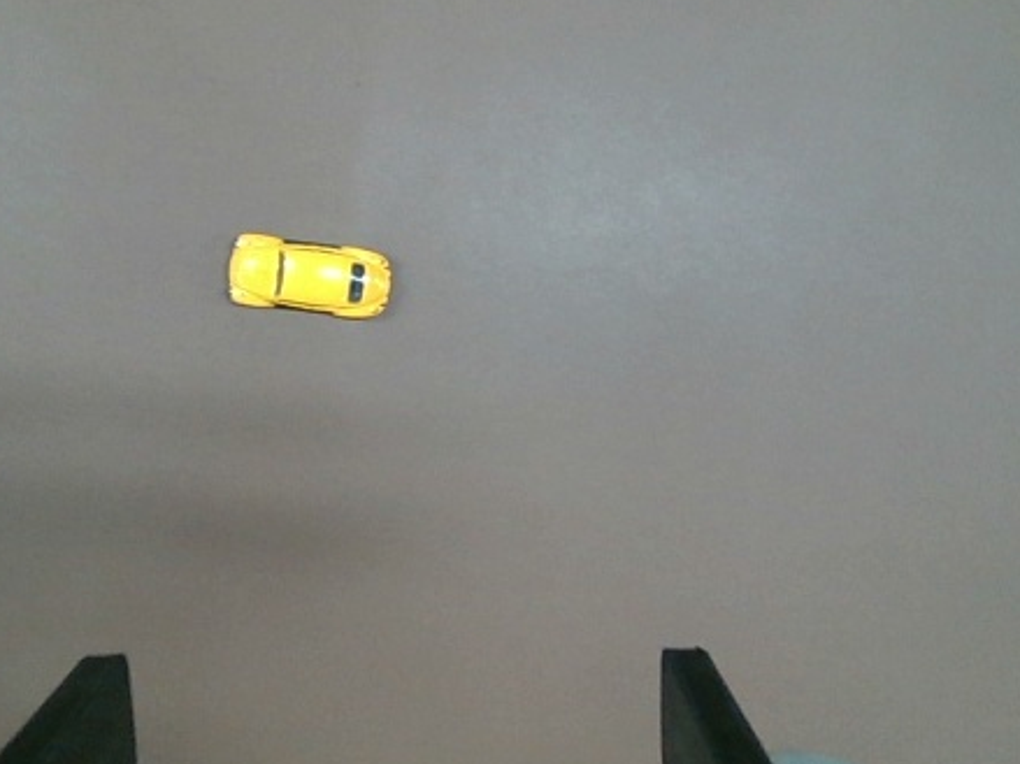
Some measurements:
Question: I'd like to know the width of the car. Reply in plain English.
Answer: To grasp the car, the gripper must open about 1.6 inches.

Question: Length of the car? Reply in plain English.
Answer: Measured along its longest side, the car is about 4.1 inches.

